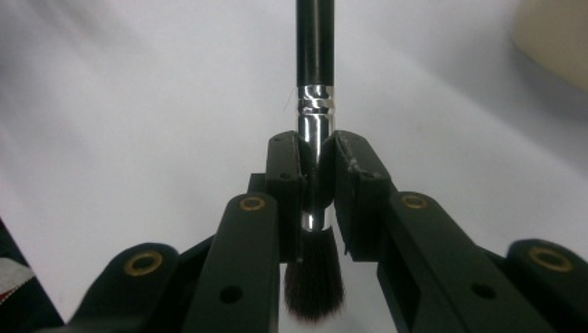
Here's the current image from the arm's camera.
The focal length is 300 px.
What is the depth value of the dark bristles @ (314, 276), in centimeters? 9.0 cm
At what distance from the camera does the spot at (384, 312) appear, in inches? 5.6 in
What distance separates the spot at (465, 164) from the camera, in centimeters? 14.3 cm
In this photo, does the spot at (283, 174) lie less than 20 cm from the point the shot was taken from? yes
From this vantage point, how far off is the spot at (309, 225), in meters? 0.091 m
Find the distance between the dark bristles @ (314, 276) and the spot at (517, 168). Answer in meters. 0.112 m
